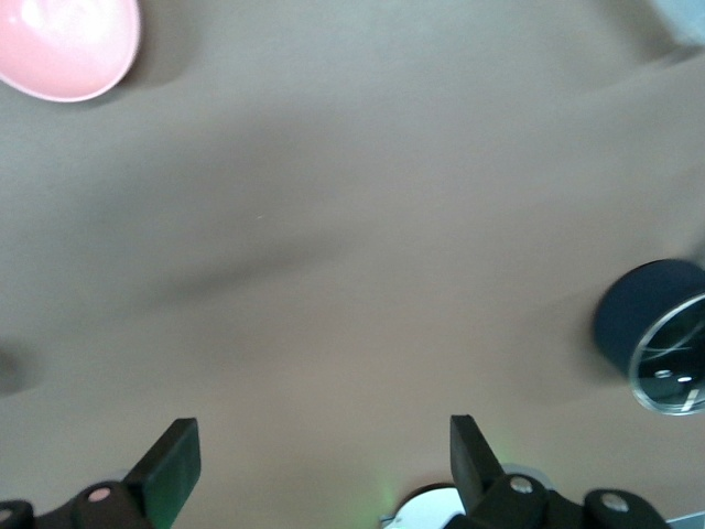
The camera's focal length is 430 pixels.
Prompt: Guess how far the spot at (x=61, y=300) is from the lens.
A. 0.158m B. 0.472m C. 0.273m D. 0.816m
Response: B. 0.472m

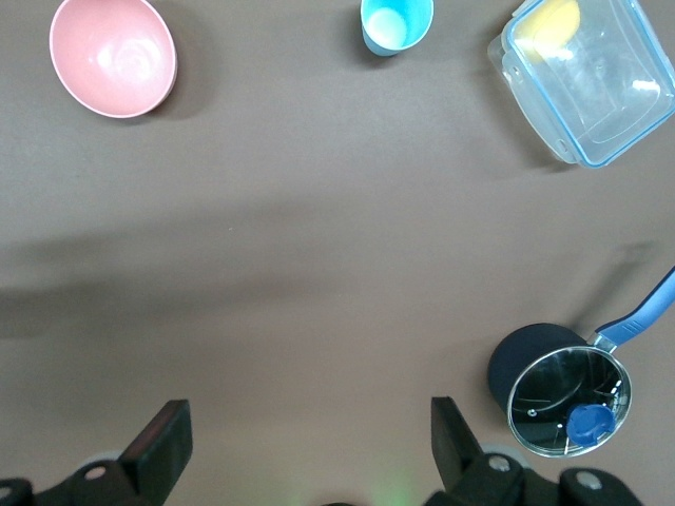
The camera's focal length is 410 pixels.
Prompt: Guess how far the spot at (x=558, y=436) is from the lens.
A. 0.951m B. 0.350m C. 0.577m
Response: C. 0.577m

